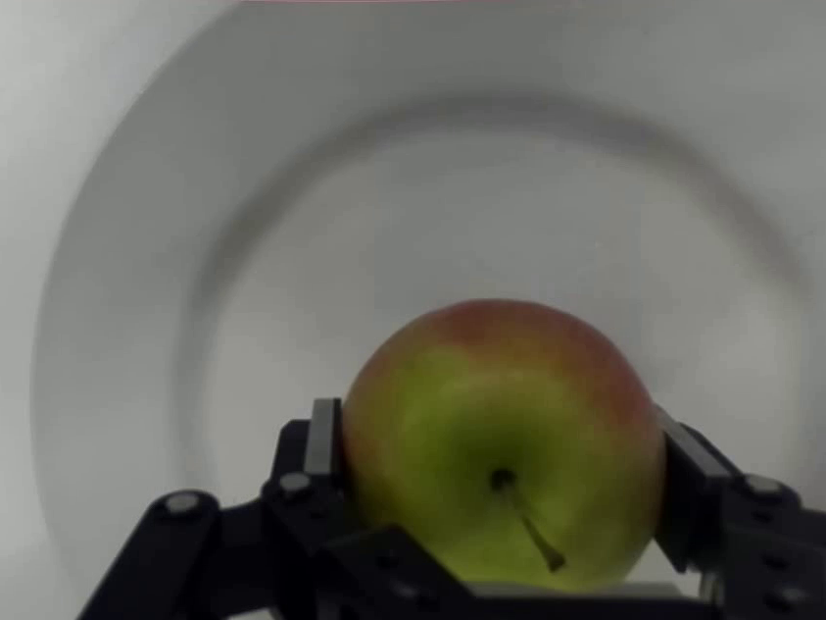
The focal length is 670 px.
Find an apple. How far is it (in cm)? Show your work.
Location: (504, 438)
Opposite edges: (342, 428), (662, 455)
Size in pixels = √((662 - 342)² + (455 - 428)²) = 321 px
Real size ≈ 6.6 cm
Distance = focal length · real size / size in pixels = 670 · 6.6 / 321 = 13.8 cm
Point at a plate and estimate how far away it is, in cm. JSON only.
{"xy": [687, 168], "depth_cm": 17.0}
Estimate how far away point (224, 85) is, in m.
0.186
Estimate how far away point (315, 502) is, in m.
0.115
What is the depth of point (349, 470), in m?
0.143
